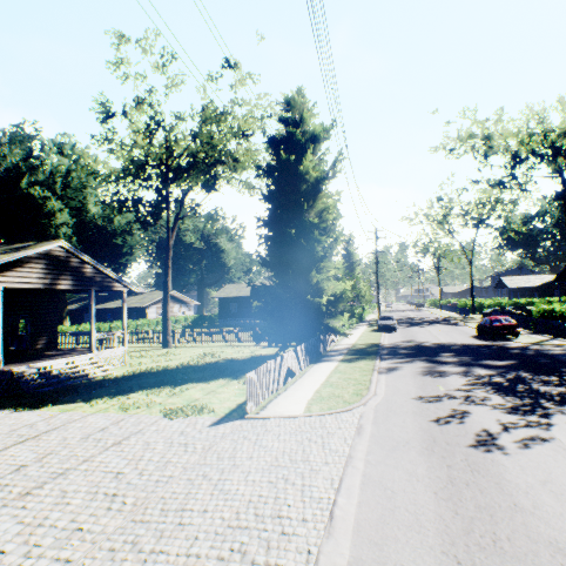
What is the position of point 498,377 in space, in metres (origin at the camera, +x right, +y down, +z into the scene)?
(8.80, 3.87, 14.80)

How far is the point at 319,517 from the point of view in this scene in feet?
19.0

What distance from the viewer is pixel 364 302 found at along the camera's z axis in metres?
68.5

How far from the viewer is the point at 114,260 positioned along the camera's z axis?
2116 inches

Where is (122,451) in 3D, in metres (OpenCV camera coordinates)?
(-3.81, 4.05, 9.16)

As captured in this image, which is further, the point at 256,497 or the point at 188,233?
the point at 188,233

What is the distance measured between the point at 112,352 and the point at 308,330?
1128 centimetres

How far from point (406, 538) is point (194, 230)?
234 ft

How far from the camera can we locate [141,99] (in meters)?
25.5

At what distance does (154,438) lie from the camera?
993cm

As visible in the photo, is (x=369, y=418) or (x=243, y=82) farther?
(x=243, y=82)

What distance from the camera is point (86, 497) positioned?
7.02m

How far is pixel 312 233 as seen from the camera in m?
22.7

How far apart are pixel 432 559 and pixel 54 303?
84.0 ft

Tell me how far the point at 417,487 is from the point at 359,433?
2806 mm

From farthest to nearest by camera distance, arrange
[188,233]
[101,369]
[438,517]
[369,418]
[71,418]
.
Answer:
[188,233]
[101,369]
[71,418]
[369,418]
[438,517]

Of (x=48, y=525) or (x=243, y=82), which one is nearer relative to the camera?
(x=48, y=525)

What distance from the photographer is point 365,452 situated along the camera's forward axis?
26.8ft

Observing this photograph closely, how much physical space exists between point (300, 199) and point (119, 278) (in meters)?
11.5

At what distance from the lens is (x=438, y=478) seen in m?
6.83

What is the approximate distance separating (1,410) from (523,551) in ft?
51.9

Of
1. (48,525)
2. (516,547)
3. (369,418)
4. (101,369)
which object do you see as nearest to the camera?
(516,547)

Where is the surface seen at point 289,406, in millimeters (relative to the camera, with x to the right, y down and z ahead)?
(232, 3947, 11864)
